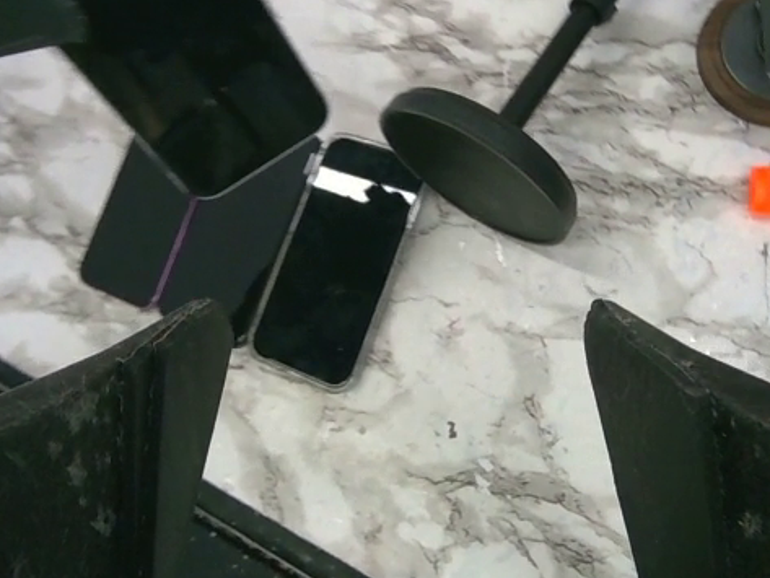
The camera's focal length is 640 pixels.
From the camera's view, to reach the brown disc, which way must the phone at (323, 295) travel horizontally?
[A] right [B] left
A
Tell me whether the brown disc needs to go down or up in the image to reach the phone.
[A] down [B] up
A
